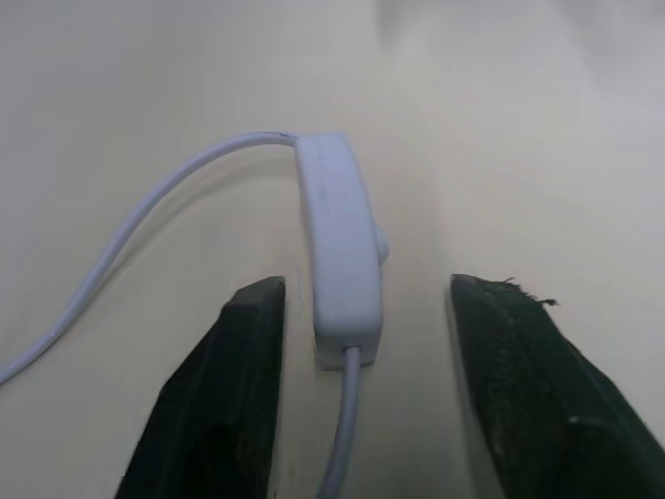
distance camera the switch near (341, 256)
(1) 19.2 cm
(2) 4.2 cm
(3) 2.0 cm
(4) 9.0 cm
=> 4
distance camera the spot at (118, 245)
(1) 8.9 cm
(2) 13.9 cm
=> 2
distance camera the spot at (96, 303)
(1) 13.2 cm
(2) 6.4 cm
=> 1
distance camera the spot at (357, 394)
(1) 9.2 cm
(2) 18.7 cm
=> 1
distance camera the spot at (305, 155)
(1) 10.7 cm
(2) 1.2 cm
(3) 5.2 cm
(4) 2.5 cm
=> 1
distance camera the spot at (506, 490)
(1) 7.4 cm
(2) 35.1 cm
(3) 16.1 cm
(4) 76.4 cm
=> 1
